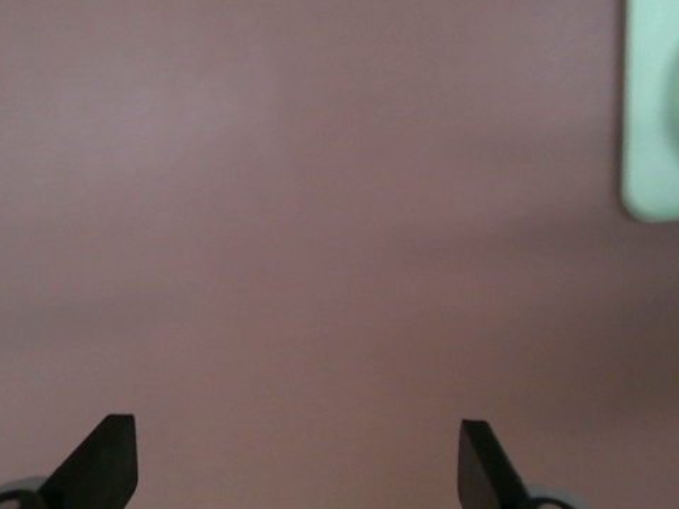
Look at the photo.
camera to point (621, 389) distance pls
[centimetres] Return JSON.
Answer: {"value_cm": 60.0}
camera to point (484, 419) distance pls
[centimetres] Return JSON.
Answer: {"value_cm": 61.4}
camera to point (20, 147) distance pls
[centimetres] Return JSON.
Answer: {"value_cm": 56.5}
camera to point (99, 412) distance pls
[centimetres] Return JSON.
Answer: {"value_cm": 63.3}
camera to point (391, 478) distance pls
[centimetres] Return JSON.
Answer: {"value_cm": 63.7}
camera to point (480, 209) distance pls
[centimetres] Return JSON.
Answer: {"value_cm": 56.1}
